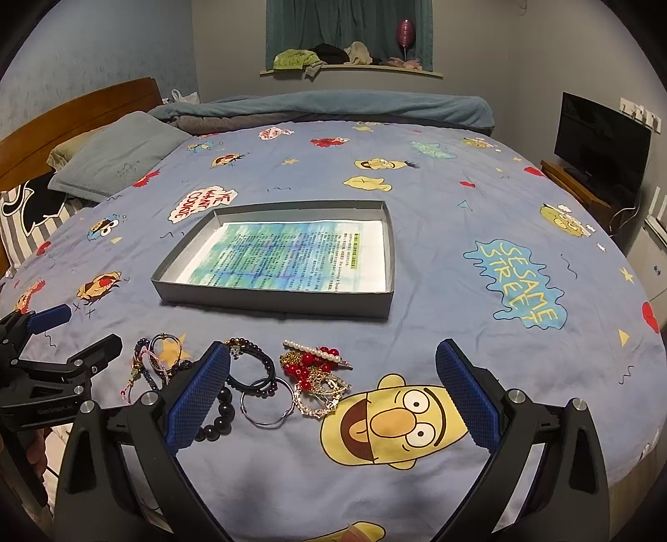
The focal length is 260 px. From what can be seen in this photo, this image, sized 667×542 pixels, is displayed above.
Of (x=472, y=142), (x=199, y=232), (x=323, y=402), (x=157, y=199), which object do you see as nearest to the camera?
(x=323, y=402)

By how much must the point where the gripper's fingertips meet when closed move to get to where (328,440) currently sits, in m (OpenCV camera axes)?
(-0.002, 0.098, 0.046)

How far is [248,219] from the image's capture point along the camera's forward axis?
1.361 feet

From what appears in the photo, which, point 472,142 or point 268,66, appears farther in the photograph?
point 268,66

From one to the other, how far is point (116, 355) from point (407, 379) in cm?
24.1

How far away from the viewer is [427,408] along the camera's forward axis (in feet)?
0.600

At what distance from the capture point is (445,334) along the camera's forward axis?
22.8 centimetres

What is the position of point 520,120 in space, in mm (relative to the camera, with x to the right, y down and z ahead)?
(1689, -1362, 1500)

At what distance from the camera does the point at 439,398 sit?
0.187m

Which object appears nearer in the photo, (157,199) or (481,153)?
(157,199)

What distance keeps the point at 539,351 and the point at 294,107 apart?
127.1cm

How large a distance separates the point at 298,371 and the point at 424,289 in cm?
16.4

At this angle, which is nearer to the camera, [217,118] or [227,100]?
[217,118]

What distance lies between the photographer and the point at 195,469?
0.155m

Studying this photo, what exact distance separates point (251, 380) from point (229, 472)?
0.092 meters

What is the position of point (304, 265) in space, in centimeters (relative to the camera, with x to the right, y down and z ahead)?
(-3.3, -1.0, 32.4)

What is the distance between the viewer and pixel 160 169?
717 mm

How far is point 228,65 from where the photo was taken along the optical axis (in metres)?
1.645

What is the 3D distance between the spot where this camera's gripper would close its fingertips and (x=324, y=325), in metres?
0.122

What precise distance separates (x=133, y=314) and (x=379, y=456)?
0.340m

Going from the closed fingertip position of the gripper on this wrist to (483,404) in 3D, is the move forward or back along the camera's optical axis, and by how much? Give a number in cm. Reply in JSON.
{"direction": "back", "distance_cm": 6.5}

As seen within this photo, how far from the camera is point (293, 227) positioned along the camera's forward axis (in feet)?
1.308

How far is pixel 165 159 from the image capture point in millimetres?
813

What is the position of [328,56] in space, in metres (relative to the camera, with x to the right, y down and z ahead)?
(-0.014, -1.944, 1.686)

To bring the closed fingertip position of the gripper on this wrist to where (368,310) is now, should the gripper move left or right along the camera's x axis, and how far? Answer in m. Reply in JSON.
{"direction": "right", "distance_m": 0.036}

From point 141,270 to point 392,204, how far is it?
17.68 inches

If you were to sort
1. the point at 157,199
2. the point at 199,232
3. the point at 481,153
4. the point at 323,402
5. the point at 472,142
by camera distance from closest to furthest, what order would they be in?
the point at 323,402 → the point at 199,232 → the point at 157,199 → the point at 481,153 → the point at 472,142
